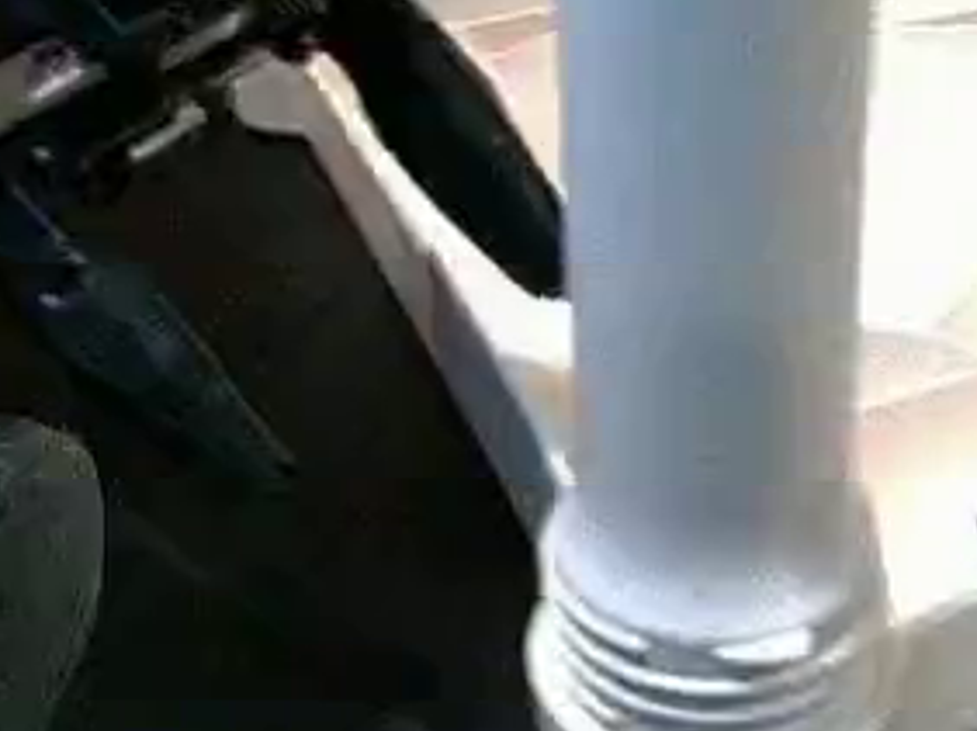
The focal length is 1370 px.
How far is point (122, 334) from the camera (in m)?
0.250
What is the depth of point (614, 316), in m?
0.184
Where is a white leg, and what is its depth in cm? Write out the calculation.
Location: (708, 653)
Opposite edges: (569, 228), (857, 228)
Size in the image = 857 - 569 = 288 px
Actual size ~ 3.7 cm
Depth = focal length * actual size / size in the image = 1370 * 3.7 / 288 = 17.6 cm
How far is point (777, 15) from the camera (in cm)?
15.8
